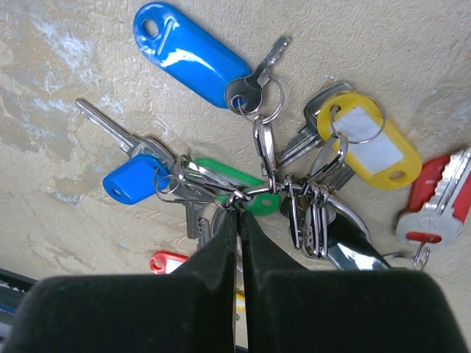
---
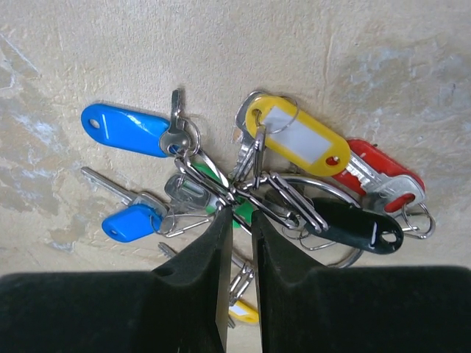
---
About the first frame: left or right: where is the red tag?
right
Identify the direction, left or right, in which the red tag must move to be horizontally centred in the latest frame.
left
